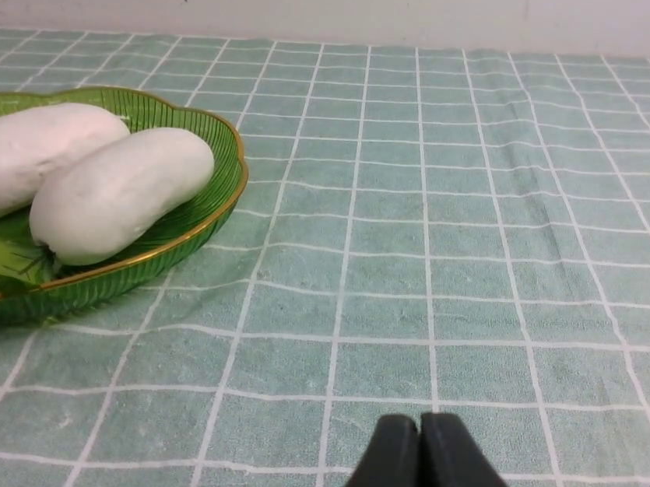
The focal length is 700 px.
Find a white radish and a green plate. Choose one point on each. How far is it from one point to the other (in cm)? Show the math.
White radish: pixel (99, 203), depth: about 35.3 cm
Green plate: pixel (79, 287), depth: about 32.1 cm
Offset across the image: about 4.2 cm
Depth offset = 35.3 - 32.1 = 3.2 cm
Total distance = sqrt(offset across the image^2 + depth offset^2) = sqrt(4.2^2 + 3.2^2) = 5.3 cm
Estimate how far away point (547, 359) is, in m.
0.347
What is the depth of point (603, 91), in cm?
64.7
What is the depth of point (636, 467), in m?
0.295
